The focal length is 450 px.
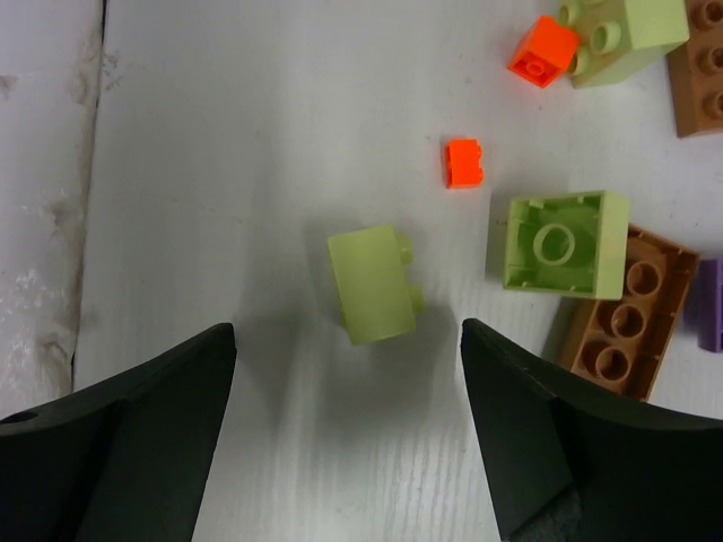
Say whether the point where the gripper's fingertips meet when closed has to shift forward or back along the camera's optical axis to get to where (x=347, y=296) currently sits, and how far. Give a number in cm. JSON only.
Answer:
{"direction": "back", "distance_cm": 2.3}

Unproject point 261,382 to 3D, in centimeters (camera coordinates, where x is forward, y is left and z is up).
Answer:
(15.5, 3.6, -3.8)

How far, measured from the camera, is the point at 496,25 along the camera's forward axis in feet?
0.527

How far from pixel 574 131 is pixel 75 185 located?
6.94 inches

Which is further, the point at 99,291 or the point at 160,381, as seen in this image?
the point at 99,291

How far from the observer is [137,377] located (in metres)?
0.097

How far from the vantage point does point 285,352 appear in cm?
15.6

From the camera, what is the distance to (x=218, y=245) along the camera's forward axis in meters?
0.153

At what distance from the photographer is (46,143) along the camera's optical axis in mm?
145

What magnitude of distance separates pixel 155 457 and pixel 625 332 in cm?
15.3

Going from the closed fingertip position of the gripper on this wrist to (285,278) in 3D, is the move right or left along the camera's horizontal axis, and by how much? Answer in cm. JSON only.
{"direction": "left", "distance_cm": 2.2}

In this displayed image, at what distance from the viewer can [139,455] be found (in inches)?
3.37

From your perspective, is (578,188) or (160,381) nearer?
(160,381)

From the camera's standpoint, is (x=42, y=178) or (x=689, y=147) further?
(x=689, y=147)

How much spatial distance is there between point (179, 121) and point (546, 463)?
14.7 centimetres

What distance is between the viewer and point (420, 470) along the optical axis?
161 mm

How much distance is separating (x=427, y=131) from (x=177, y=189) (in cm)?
8.9

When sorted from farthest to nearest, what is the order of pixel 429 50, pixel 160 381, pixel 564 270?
1. pixel 429 50
2. pixel 564 270
3. pixel 160 381

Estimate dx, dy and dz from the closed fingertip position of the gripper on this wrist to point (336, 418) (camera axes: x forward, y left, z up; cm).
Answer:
(0.9, 0.5, -3.2)

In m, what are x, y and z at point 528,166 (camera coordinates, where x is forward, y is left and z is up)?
(0.163, -0.060, 0.039)

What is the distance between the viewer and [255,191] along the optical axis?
0.505 ft

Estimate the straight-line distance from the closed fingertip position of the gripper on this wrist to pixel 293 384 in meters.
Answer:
0.028

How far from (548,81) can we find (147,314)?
0.162 m

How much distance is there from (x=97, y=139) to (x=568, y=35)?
0.161 meters

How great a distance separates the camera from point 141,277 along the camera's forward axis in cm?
15.1

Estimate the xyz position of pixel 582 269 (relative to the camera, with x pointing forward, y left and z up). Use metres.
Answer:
(0.133, -0.065, 0.002)

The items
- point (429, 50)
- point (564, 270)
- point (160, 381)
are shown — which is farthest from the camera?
point (429, 50)
